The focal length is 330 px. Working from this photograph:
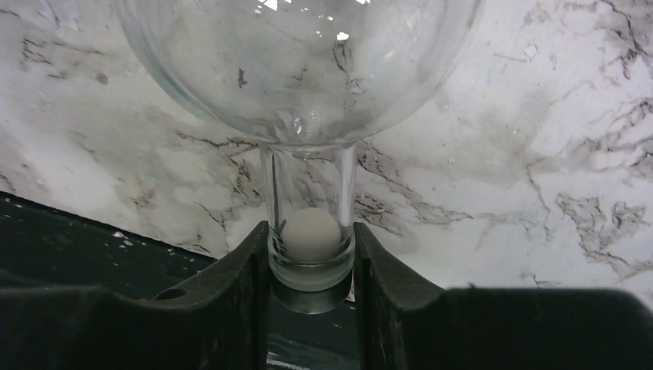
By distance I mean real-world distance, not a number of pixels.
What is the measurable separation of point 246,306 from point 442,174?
0.12m

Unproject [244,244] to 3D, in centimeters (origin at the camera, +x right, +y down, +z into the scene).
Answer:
(-2.9, 2.0, 11.4)

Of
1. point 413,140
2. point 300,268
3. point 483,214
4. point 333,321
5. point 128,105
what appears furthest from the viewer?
point 333,321

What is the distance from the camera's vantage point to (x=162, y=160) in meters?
0.15

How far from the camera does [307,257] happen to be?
0.393ft

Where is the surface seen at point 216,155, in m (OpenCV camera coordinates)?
(-0.052, -0.015, 0.155)

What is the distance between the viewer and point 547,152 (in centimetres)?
17.6

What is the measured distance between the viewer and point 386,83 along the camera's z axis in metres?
0.15

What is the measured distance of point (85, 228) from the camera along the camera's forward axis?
16.5cm

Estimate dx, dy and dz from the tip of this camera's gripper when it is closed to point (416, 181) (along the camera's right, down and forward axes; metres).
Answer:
(0.051, -0.022, 0.025)

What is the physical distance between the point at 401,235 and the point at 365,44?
0.10m

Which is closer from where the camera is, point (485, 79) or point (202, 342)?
point (202, 342)

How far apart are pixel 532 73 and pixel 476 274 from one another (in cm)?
12.2

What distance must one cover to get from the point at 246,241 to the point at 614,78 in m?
0.19

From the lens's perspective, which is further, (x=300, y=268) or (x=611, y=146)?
(x=611, y=146)

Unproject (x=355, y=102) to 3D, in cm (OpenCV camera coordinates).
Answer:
(1.2, -3.8, 15.0)

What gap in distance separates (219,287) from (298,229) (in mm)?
46

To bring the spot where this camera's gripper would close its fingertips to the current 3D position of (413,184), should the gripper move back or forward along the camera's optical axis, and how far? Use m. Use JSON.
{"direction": "forward", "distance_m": 0.026}

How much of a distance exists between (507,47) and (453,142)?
48 mm

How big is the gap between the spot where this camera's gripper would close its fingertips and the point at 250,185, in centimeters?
4.1

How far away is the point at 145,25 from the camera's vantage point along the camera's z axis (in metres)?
0.13

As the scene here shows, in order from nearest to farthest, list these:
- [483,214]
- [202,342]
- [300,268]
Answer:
[202,342]
[300,268]
[483,214]

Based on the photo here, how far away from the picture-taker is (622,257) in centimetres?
22.0

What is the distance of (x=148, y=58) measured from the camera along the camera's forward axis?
0.13 meters

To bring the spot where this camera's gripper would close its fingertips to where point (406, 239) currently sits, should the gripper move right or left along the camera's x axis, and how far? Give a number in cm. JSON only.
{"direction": "right", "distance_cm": 5.0}

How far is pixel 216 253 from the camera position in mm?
180

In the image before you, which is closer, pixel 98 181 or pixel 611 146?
pixel 98 181
